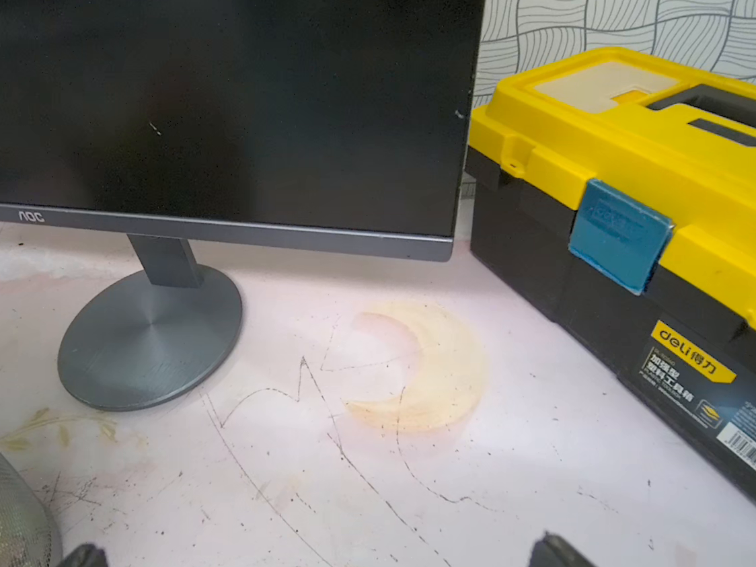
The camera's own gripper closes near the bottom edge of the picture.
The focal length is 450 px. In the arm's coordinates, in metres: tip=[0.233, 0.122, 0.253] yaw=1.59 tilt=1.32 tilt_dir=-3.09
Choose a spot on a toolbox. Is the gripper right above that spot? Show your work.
Toolbox: pixel (730, 227)
Where the gripper would land: below the image
Error right in the image: about 0.236 m
Error up in the image: about 0.189 m
Image right, in the arm's axes = (cos(yaw), sin(yaw)) = (cos(1.59), sin(1.59)) = (-0.019, 1.000)
Image up, in the arm's axes = (-sin(yaw), cos(yaw)) = (-1.000, -0.019)
Move = error right * image right + error up * image up = 0.236 * (-0.019, 1.000) + 0.189 * (-1.000, -0.019) = (-0.193, 0.232) m
Target = tip + move = (0.233, 0.122) + (-0.193, 0.232) = (0.040, 0.354) m
Distance to move = sqrt((-0.193)^2 + 0.232^2) = 0.302 m
Lined up (within 0.02 m)? 0.302 >= 0.02, so no
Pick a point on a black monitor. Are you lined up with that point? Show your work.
Black monitor: pixel (169, 76)
Where the gripper would land: below the image
Error right in the image: about -0.076 m
Error up in the image: about 0.223 m
Image right, in the arm's axes = (cos(yaw), sin(yaw)) = (cos(1.59), sin(1.59)) = (-0.019, 1.000)
Image up, in the arm's axes = (-sin(yaw), cos(yaw)) = (-1.000, -0.019)
Move = error right * image right + error up * image up = -0.076 * (-0.019, 1.000) + 0.223 * (-1.000, -0.019) = (-0.222, -0.080) m
Target = tip + move = (0.233, 0.122) + (-0.222, -0.080) = (0.011, 0.042) m
Distance to move = sqrt((-0.222)^2 + (-0.080)^2) = 0.236 m
Lined up (within 0.02 m)? 0.236 >= 0.02, so no
